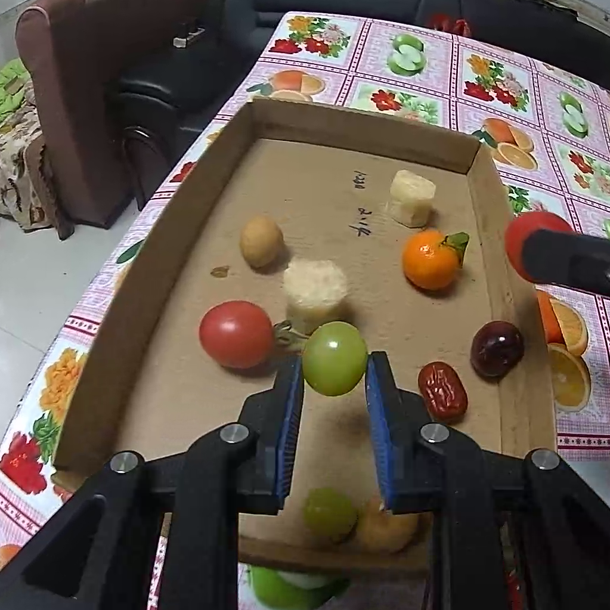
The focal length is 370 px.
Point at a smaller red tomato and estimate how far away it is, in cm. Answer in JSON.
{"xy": [235, 334], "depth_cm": 15.8}
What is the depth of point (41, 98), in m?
0.810
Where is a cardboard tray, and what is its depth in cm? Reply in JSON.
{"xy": [492, 212], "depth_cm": 24.8}
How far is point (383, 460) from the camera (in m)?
0.079
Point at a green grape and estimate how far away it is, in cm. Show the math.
Position in the image: (335, 365)
Edge pixels: (334, 321), (334, 396)
Apparent size = 396 - 321 = 75 px
Real size ≈ 2.5 cm
Distance from the camera = focal length · real size / apparent size = 370 · 2.5 / 75 = 12.3 cm
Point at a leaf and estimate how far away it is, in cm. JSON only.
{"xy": [461, 242], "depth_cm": 20.3}
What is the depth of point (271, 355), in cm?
18.1
